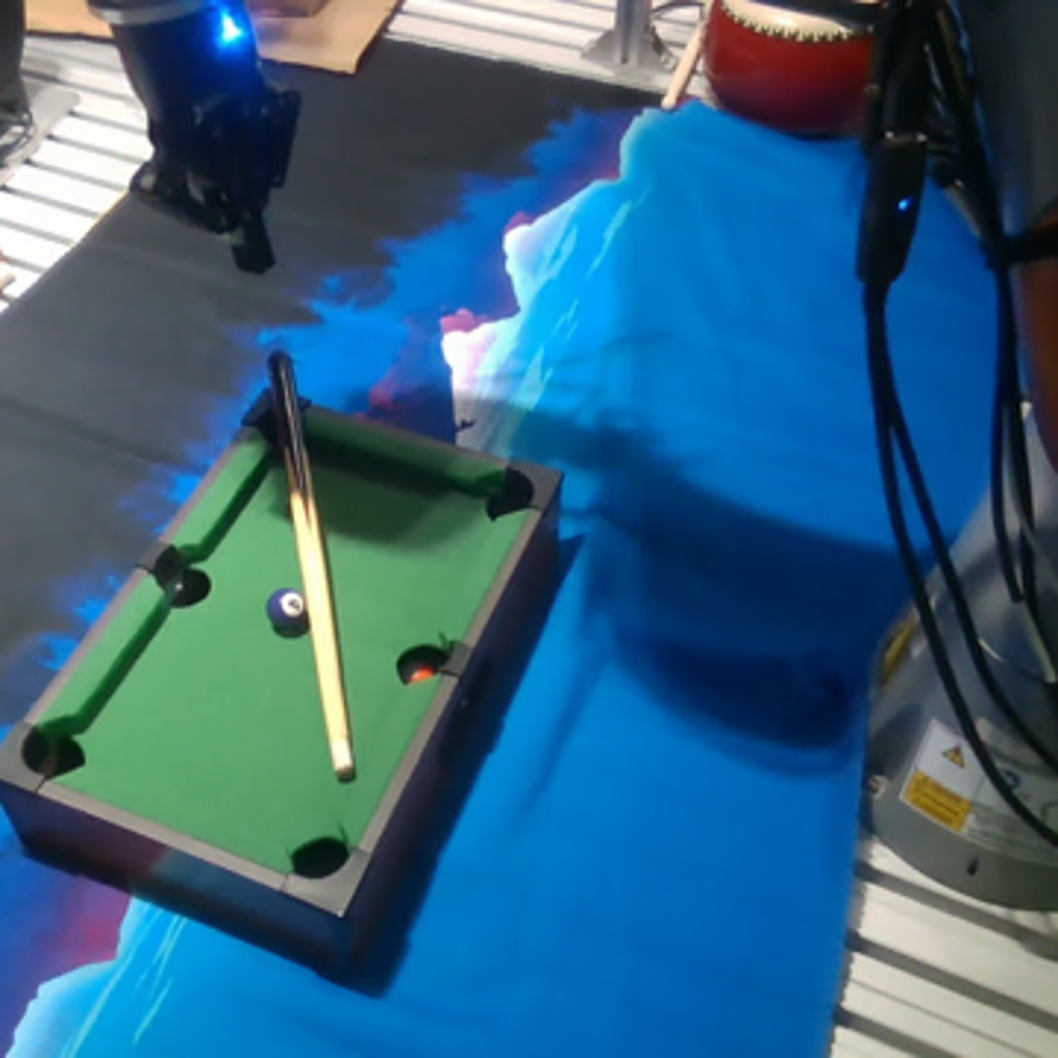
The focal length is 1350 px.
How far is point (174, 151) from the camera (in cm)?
74.5
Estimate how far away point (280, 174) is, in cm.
81.2
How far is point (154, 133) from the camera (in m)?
0.748
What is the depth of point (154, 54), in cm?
70.8
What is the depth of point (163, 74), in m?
0.716
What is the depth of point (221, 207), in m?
0.794
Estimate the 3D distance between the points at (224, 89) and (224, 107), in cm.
3.6
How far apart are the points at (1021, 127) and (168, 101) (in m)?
0.434
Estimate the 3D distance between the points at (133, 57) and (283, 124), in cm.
11.0
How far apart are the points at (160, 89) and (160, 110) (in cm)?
1.3
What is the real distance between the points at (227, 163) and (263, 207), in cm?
4.6
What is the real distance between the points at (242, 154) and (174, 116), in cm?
5.7
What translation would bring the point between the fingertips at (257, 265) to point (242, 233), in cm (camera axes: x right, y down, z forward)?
-0.5, -1.4, -2.9
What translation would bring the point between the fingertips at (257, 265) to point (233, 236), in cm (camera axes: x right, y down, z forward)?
-1.0, -1.1, -3.2
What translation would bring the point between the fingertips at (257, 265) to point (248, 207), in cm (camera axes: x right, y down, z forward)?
-0.2, -3.0, -2.7
